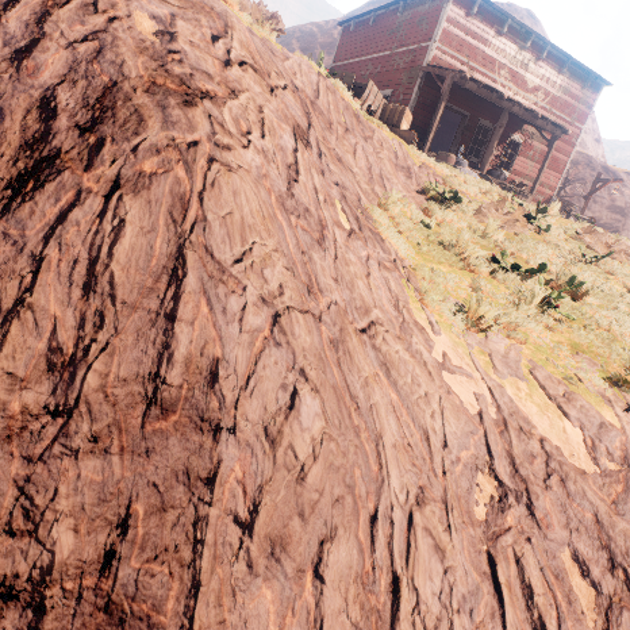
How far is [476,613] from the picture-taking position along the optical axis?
2.94m

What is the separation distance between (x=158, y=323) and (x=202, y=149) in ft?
3.98

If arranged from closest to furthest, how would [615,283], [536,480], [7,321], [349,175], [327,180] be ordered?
[7,321] → [536,480] → [327,180] → [349,175] → [615,283]

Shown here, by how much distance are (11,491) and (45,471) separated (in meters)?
0.16

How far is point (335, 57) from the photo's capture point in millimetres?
22221

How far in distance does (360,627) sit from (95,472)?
1.65 m

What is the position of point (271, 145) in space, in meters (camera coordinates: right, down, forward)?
(-0.38, -1.43, 3.50)

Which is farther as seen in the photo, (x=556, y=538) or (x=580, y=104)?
(x=580, y=104)

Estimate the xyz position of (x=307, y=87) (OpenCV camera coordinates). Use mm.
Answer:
(-142, -3882, 7050)

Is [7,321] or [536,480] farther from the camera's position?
[536,480]

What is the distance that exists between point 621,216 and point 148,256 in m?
41.3

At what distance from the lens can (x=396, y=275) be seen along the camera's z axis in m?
4.88

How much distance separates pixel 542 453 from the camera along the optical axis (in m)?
3.92

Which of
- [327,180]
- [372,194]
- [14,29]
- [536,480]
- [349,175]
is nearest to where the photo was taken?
[14,29]

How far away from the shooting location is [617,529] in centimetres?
369

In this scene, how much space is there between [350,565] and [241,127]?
9.82ft

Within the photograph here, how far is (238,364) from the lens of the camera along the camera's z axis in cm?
243

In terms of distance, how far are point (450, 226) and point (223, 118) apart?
21.1 feet

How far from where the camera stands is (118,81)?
254 centimetres

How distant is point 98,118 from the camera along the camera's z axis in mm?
2387

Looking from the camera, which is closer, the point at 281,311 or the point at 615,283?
the point at 281,311

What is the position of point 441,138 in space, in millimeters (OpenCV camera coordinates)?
(7914, -11327, 27607)

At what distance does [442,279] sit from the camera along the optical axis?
17.8 feet
